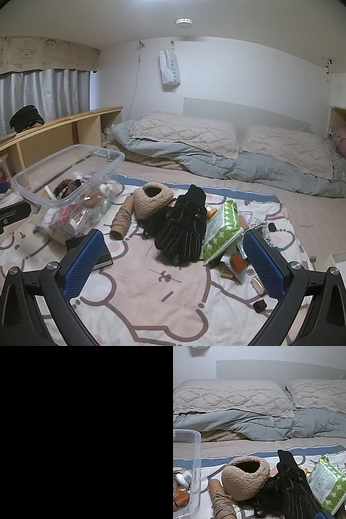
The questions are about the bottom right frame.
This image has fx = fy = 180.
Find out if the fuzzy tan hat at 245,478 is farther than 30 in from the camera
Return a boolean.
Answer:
false
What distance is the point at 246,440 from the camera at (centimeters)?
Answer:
~95.7 cm
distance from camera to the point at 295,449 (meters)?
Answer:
~0.817 m
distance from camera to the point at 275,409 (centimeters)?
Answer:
~99.5 cm
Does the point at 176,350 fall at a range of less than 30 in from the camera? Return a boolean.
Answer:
false
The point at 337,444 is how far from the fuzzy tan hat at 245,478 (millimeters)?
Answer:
~626 mm
